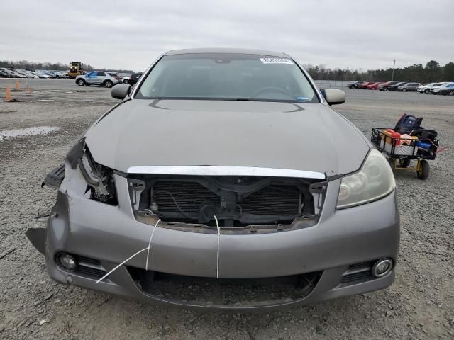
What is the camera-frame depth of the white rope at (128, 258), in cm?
167.2
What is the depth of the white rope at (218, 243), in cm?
162.0
